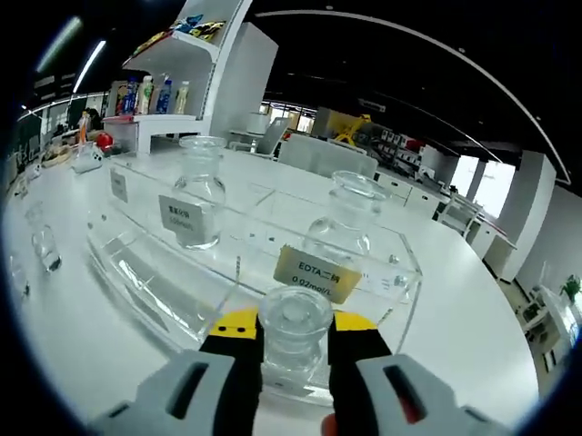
Prompt: How far away does point x=274, y=317 sit from the point where this was shot in m?
Response: 0.08 meters

Prompt: How far away does point x=449, y=211 sit from the point where this was shot in m?
Response: 1.74 meters

Prompt: How far away does point x=213, y=170 sit from the point where this was shot in m?
Response: 0.13 meters

Prompt: How far away does point x=268, y=117 sit from the point where this was shot in m?
Response: 2.27 meters

Prompt: How far away does point x=209, y=252 sit from the point where this was shot in m?
Response: 0.13 meters

Prompt: How far away does point x=239, y=112 sit from the point where this was shot in m?
Response: 2.51 meters

Prompt: Say the depth of point x=256, y=119. (Unit: m)
Response: 2.18 meters

Prompt: Quick check: how far is point x=256, y=119 from point x=213, y=170 in m?
Response: 2.44 meters

